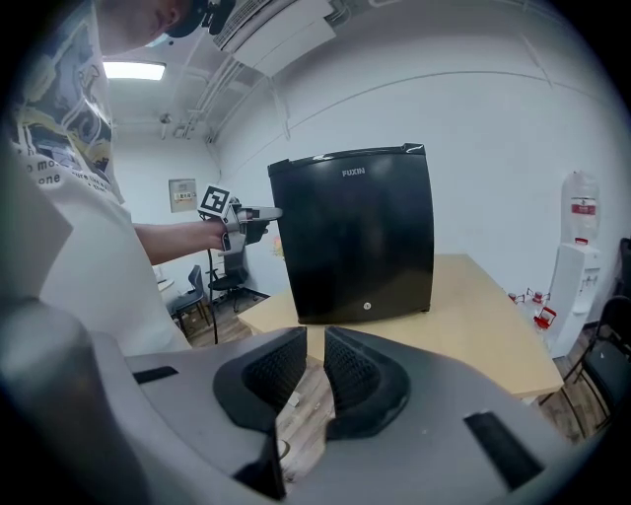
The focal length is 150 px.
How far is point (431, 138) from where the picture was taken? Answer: 72.0cm
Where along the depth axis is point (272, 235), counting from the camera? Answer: 182.5cm
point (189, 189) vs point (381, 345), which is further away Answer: Point (189, 189)
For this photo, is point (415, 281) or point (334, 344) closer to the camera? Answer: Point (334, 344)
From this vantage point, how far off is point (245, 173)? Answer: 184.3cm
